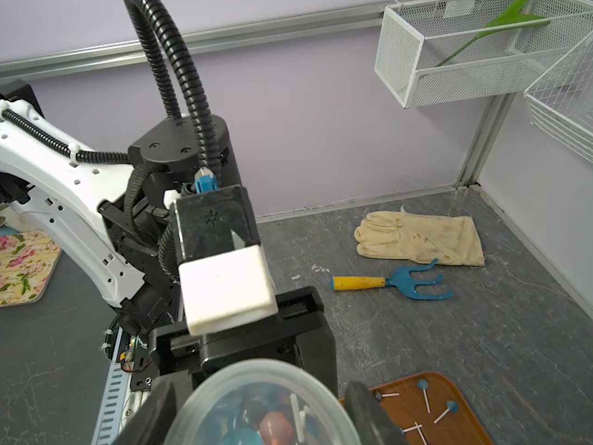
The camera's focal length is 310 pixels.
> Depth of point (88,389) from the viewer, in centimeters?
Estimated at 49 centimeters.
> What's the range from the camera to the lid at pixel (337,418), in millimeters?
79 millimeters.
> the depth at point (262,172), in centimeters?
72 centimeters.
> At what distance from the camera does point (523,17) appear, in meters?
Roughly 0.57 meters from the viewpoint.
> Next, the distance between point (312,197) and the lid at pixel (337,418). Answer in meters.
Roughly 0.72 meters.
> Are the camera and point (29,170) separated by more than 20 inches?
no
